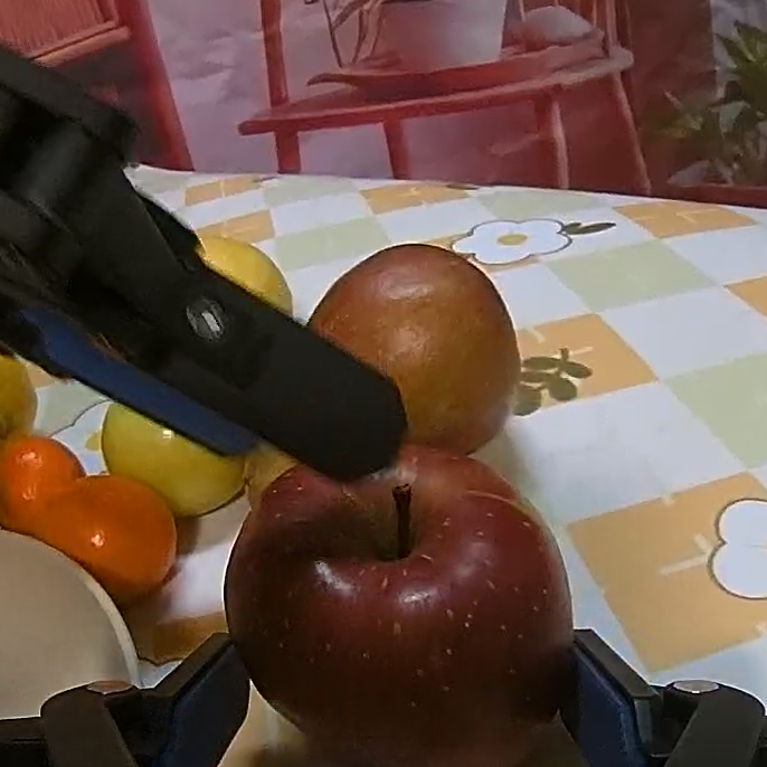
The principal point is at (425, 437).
> Report the vector from the camera to the round yellow lemon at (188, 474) as three numbers in inches, with axes x right, y down, z forward.
(-2.4, 0.3, 9.1)
